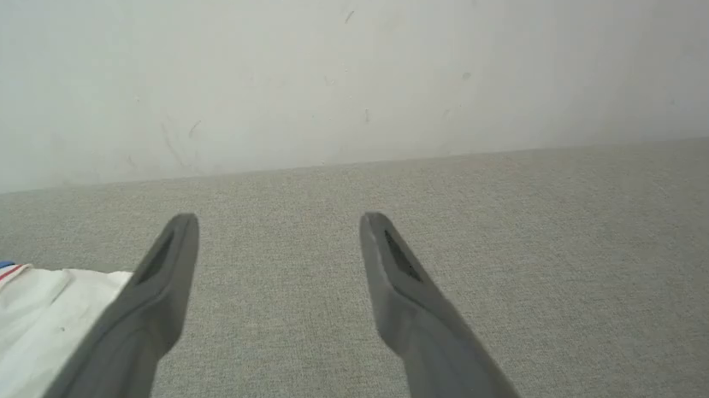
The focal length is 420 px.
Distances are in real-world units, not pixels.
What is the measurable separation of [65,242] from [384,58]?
1.321 feet

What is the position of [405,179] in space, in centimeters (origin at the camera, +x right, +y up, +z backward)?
(4.9, 1.9, -42.2)

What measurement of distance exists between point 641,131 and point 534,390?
1.890ft

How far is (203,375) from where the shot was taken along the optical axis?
0.23 meters

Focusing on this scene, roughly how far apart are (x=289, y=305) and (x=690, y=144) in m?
0.48

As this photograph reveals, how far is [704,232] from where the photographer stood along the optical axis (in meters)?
0.36

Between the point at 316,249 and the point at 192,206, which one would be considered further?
the point at 192,206

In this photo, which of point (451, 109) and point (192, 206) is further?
point (451, 109)

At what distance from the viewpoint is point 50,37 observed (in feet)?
1.40

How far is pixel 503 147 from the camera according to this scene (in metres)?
0.64

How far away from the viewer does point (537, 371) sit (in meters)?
0.25

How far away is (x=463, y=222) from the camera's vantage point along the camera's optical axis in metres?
0.36

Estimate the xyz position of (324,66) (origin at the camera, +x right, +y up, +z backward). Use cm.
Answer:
(-3.7, 16.4, -51.4)

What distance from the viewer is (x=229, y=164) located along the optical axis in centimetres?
56.8

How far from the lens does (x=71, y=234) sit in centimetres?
33.1

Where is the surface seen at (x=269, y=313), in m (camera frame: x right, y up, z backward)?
(-0.055, -0.074, -0.268)

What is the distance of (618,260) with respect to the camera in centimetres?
32.3

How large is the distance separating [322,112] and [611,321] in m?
0.39

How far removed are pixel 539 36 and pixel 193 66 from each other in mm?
427

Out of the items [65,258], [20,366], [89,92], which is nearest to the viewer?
[20,366]

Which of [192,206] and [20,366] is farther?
[192,206]

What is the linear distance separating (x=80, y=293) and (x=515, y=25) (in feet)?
1.77

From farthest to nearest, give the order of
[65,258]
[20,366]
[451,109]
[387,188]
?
[451,109] → [387,188] → [65,258] → [20,366]
